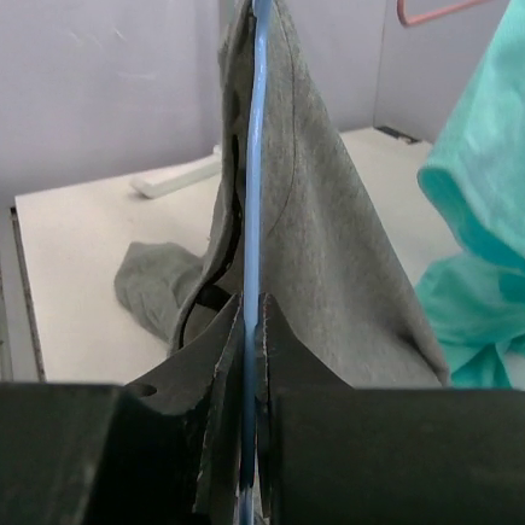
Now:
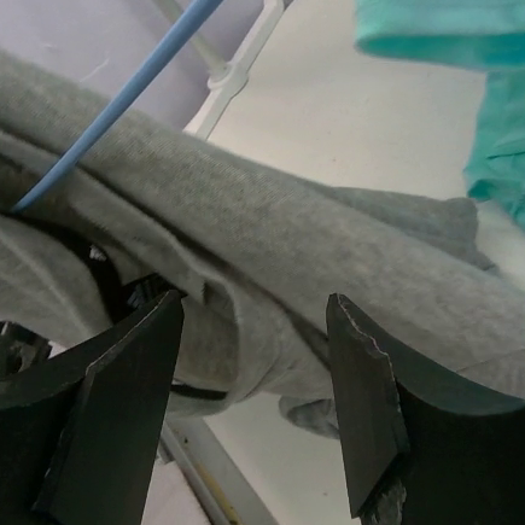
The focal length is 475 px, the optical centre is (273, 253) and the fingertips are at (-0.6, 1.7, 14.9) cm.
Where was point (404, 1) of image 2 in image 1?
[465, 164]
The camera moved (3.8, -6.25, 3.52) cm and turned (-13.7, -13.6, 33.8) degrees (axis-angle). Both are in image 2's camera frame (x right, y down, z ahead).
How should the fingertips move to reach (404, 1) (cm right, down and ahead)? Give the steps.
Same point in image 1: (465, 164)
Lens distortion: small
Without the rotation = (465, 164) rotated by (13.7, 13.6, -33.8) degrees = (493, -132)
Parallax in y = -132 - 1 = -133 px
Pixels from centre = -132 - 253 = -385 px
Depth = (focal length * move down - pixels from centre * move ahead) / parallax = (475 * (-6.25) - (-385) * 3.52) / (-133) = (-2968.75 - (-1355.2)) / (-133) = -1613.55 / (-133) = 12.1 cm
Right of the camera = (x - centre x) * depth / focal length = (404 - 273) * 12.1 / 475 = 3.3 cm
Down from the camera = (y - centre y) * depth / focal length = (1 - 253) * 12.1 / 475 = -6.4 cm
Offset = (right, down, depth) - fingertips = (3.3, -6.4, 12.1) - (-0.6, 1.7, 14.9) = (3.9, -8.1, -2.8) cm
Is that point where the fingertips would close? no
